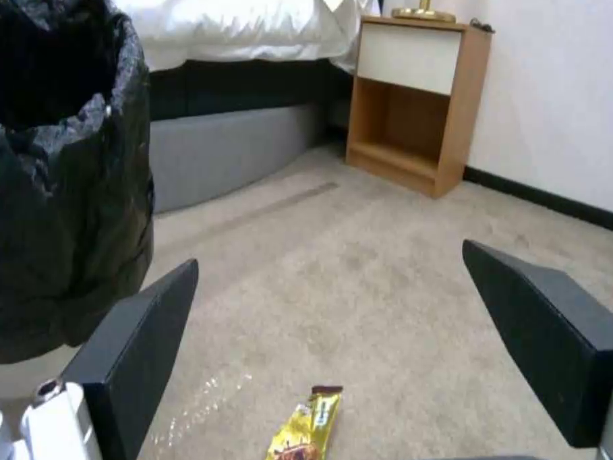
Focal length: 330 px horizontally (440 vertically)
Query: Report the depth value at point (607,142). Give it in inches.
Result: around 42.7 inches
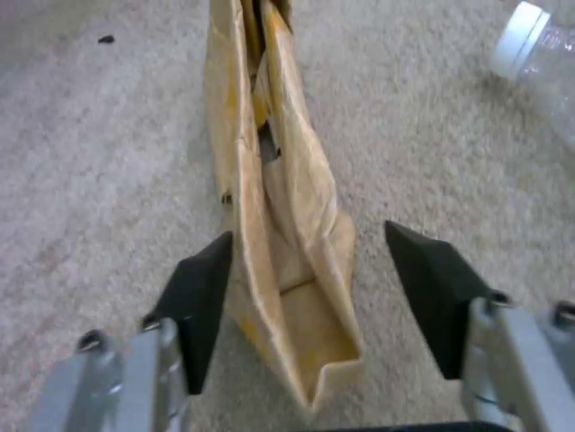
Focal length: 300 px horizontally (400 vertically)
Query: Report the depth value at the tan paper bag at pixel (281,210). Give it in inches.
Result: around 5.2 inches
